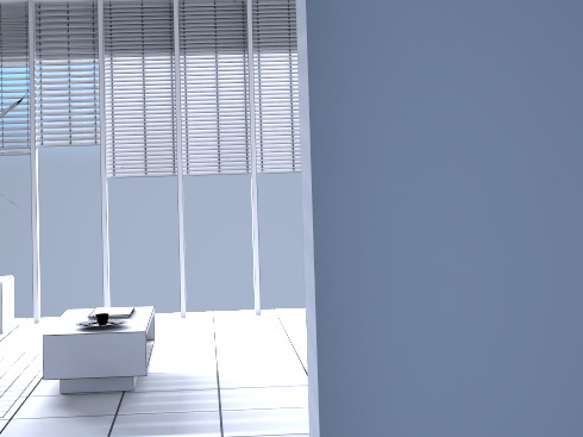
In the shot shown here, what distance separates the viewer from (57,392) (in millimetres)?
6839

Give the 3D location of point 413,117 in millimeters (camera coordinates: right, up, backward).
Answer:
(452, 376, -3892)

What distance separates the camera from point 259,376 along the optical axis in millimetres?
7186

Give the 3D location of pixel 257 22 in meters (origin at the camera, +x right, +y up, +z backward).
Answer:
(-0.33, 1.91, -10.11)

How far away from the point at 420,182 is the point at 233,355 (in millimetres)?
4360

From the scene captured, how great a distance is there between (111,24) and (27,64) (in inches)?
35.1

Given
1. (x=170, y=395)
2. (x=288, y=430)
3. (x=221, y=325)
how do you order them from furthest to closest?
(x=221, y=325) > (x=170, y=395) > (x=288, y=430)

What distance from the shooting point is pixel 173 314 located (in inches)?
404

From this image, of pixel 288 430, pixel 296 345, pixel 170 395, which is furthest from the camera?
pixel 296 345

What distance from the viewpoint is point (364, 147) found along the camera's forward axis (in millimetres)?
3880

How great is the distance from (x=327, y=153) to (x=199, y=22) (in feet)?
21.2

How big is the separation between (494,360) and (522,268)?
0.35 m

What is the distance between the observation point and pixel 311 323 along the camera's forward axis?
3.70 m

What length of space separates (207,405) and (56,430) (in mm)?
946

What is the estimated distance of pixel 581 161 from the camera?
3951 mm

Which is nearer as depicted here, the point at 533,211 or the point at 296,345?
the point at 533,211

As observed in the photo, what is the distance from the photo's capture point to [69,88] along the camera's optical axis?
32.7 ft

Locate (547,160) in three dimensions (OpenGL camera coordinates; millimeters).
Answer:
(954, 220, -3942)

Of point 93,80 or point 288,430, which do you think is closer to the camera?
point 288,430

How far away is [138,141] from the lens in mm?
10053

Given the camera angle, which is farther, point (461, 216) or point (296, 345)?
point (296, 345)

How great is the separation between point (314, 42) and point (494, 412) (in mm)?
1510

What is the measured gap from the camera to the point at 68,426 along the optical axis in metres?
5.93
